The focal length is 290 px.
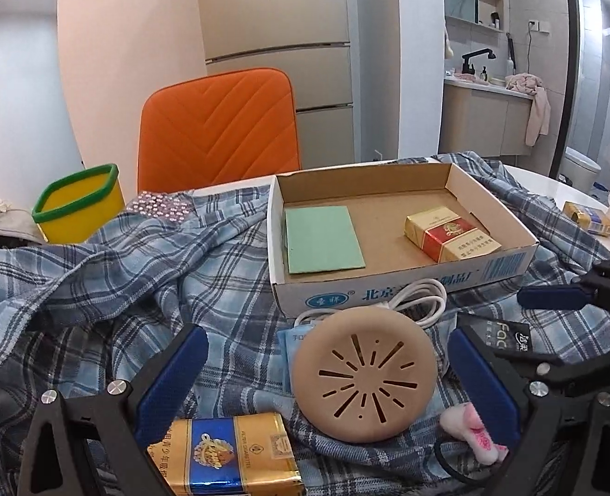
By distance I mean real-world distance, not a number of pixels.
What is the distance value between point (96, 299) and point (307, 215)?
8.91 inches

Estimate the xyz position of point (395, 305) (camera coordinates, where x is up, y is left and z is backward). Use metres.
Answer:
(-0.042, -0.066, -0.198)

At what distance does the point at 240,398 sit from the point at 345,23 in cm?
111.3

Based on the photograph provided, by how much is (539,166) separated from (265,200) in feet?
6.71

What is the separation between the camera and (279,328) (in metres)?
0.22

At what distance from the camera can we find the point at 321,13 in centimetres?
75.2

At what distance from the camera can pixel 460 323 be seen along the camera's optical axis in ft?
0.57

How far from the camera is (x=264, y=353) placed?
0.20 m

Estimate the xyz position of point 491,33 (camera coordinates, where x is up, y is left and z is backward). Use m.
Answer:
(1.487, -1.255, -1.224)

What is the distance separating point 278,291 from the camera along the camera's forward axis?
7.83 inches

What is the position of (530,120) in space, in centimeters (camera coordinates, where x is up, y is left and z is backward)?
(77.3, -134.7, -119.5)

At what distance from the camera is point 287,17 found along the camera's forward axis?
2.445 feet

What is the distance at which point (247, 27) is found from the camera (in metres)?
0.74

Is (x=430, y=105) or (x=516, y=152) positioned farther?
(x=516, y=152)

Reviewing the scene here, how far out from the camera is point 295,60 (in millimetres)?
848

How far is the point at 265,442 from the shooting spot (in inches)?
4.80

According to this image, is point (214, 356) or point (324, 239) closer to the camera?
point (214, 356)

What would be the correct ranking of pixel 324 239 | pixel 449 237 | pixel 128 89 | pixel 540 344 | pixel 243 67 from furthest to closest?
pixel 128 89 → pixel 243 67 → pixel 324 239 → pixel 449 237 → pixel 540 344

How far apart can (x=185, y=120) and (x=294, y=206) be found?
32.3 cm

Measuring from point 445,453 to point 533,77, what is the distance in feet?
6.48

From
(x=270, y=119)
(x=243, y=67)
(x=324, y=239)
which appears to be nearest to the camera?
(x=324, y=239)

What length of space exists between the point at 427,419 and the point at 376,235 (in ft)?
0.63

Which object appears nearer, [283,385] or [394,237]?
[283,385]
